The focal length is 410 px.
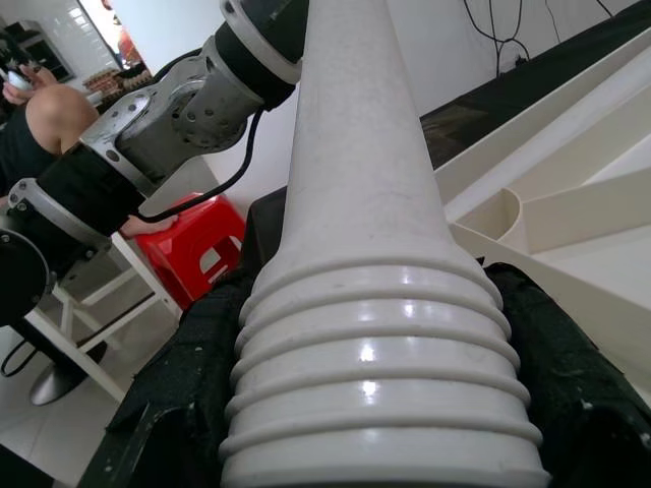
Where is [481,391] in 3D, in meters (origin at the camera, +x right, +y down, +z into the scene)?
(0.022, 0.021, 0.057)

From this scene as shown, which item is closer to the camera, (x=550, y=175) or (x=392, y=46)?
(x=392, y=46)

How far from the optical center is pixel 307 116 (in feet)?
0.31

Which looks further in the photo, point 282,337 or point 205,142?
point 205,142

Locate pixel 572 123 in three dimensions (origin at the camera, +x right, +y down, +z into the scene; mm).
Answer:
(156, -74, 258)

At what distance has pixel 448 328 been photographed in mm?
58

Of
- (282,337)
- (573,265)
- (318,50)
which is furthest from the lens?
(573,265)

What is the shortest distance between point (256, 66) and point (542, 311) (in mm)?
204

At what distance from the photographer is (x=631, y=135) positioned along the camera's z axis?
25.7cm

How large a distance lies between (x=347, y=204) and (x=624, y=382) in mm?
50

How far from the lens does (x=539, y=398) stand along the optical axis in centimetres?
6.4

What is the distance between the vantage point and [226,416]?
64 mm

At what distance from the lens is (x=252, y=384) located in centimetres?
6.2

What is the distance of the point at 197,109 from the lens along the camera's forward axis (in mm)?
244

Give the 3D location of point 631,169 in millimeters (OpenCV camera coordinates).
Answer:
(181, -43, 243)

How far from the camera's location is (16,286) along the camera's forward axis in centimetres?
23.9

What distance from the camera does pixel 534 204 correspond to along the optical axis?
0.747 ft

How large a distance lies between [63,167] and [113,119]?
0.04 m

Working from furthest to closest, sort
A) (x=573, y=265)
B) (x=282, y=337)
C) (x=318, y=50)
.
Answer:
(x=573, y=265) > (x=318, y=50) > (x=282, y=337)

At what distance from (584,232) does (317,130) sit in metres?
0.19

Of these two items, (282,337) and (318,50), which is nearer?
(282,337)

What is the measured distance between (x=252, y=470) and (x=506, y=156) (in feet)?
0.82

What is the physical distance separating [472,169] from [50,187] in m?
0.26
